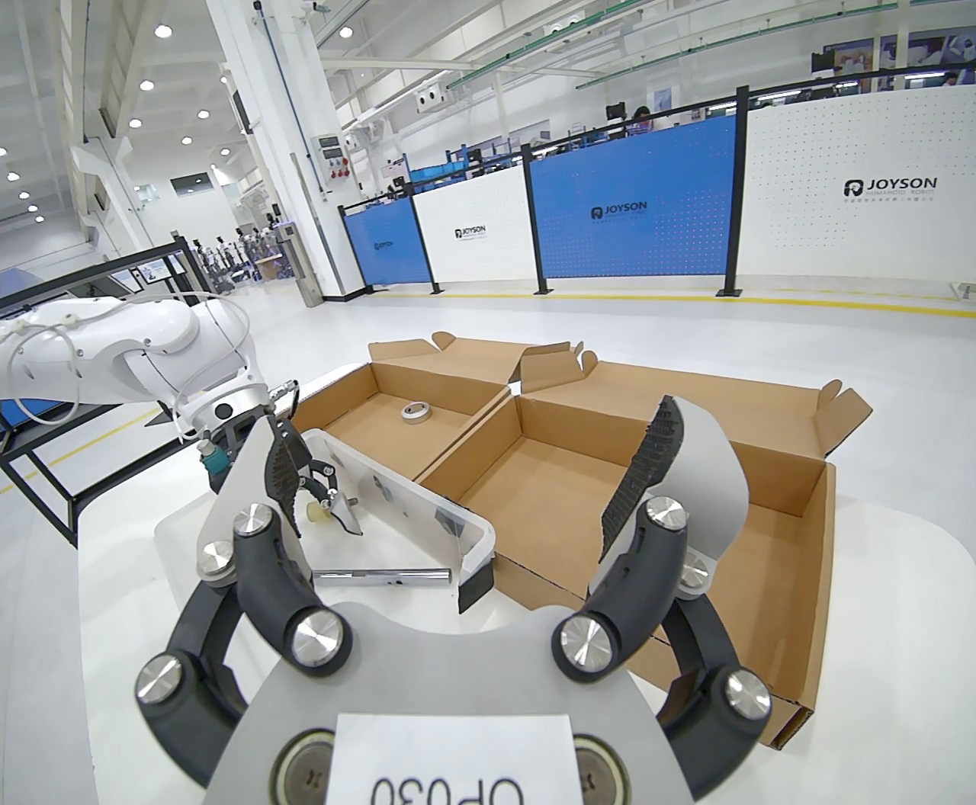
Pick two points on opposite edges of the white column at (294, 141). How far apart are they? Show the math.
Actual size ~ 85.4 cm
Edge pixels: (259, 152), (340, 128)
Apparent size = sqrt((340 - 259)**2 + (152 - 128)**2) = 84 px
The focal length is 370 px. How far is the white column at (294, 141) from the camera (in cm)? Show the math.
Depth = focal length * actual size / apparent size = 370 * 85.4 / 84 = 376.2 cm
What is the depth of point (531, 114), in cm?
496.1
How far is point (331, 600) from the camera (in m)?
0.357
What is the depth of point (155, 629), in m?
0.363
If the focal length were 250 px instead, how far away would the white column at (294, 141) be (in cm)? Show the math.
Depth = focal length * actual size / apparent size = 250 * 85.4 / 84 = 254.2 cm
